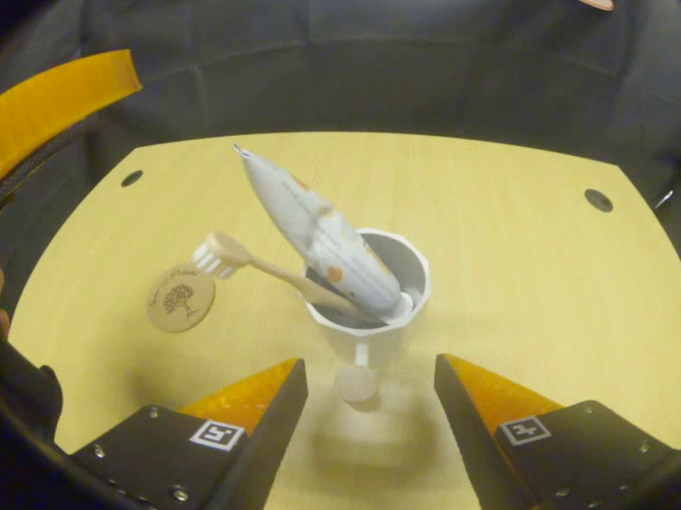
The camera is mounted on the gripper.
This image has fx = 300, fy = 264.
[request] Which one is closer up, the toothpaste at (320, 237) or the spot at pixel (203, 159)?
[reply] toothpaste at (320, 237)
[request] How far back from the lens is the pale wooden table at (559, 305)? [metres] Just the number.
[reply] 0.242
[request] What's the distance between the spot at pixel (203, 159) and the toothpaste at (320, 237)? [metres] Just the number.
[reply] 0.469
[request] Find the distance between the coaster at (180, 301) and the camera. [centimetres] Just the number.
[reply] 29.9
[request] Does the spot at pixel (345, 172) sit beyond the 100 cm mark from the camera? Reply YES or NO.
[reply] NO
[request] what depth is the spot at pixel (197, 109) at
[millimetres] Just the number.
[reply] 610
